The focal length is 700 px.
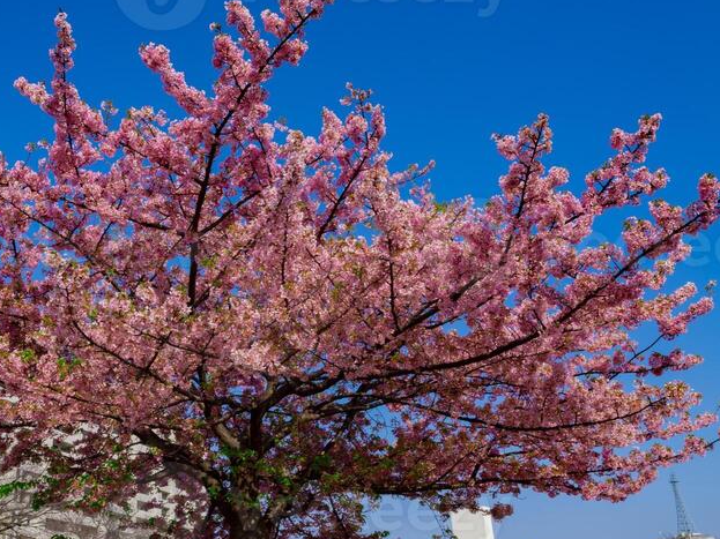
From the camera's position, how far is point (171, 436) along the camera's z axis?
10.8 metres

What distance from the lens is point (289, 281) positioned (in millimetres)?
9405

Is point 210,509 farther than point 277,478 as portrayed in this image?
Yes

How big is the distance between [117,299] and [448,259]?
13.9 ft

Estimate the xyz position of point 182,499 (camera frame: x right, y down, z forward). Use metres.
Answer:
(-3.49, 4.46, 13.00)

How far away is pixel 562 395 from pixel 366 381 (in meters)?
2.78

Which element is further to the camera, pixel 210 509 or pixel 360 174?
pixel 210 509

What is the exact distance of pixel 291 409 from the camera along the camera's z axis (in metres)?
11.8

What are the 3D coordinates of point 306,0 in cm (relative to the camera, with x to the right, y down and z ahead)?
(-66, -303, 791)

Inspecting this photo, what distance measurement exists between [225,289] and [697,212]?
6.38 metres

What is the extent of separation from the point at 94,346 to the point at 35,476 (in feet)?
12.2

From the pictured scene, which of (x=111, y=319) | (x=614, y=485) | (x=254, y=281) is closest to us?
(x=111, y=319)

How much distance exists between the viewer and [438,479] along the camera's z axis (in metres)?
12.0

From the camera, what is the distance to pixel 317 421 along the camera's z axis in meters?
12.7

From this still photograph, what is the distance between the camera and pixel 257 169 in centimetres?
1025

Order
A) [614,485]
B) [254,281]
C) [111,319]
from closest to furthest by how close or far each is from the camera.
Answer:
[111,319], [254,281], [614,485]

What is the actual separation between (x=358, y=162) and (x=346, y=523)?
7360 mm

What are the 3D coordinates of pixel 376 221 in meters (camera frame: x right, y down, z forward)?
(0.13, -0.60, 8.87)

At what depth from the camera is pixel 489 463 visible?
1184cm

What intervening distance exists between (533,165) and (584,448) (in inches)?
207

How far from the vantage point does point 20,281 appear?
10.7m

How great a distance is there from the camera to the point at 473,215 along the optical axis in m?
9.51

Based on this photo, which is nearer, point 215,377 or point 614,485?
point 215,377
